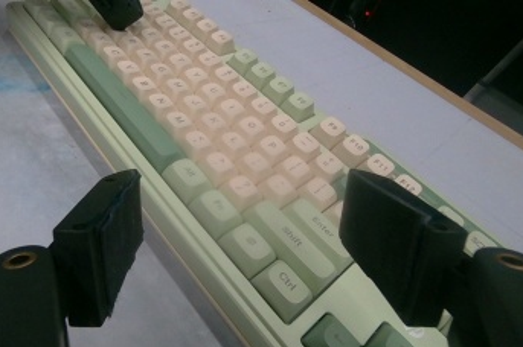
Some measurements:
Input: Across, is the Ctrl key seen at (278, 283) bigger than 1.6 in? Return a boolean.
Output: False
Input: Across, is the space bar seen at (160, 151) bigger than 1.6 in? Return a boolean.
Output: False
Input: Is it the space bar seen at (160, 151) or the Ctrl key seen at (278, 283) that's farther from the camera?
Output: space bar
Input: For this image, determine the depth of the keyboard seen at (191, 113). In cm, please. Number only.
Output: 20.2
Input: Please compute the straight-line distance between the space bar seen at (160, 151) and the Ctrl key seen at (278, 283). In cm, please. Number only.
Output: 8.8
